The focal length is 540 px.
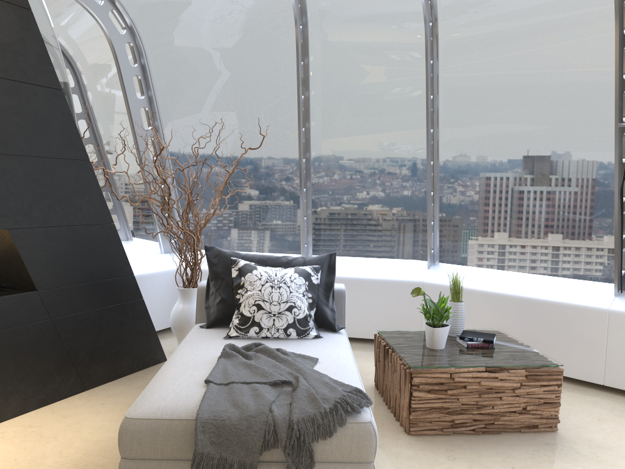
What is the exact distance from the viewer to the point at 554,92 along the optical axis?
423cm

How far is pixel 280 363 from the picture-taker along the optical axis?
2.96 meters

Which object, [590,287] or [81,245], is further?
[590,287]

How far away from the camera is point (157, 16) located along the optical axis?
16.2 ft

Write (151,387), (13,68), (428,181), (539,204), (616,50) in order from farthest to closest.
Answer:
1. (428,181)
2. (539,204)
3. (616,50)
4. (13,68)
5. (151,387)

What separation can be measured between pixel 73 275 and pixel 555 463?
124 inches

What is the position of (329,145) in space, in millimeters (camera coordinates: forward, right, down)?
(5221, 168, -857)

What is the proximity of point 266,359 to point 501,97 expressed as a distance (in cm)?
301

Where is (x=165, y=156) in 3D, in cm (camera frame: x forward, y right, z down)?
(551, -150, -79)

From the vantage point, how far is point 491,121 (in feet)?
15.2

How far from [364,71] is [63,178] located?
2.76 m

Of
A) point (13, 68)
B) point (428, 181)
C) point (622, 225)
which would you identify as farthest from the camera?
point (428, 181)

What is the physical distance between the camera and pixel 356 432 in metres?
2.41

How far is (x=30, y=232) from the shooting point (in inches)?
131

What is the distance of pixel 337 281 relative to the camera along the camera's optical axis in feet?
16.8

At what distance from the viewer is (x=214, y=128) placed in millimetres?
5344

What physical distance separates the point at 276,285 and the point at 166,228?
1.11 metres

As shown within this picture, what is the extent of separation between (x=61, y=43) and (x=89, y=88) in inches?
16.5

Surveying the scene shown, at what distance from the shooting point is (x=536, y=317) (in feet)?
14.2

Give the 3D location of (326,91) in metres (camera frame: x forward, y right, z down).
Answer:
(5.04, 0.13, -1.33)

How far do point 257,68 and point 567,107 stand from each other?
2700mm

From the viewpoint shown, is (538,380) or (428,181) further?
(428,181)

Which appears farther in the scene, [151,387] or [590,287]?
[590,287]
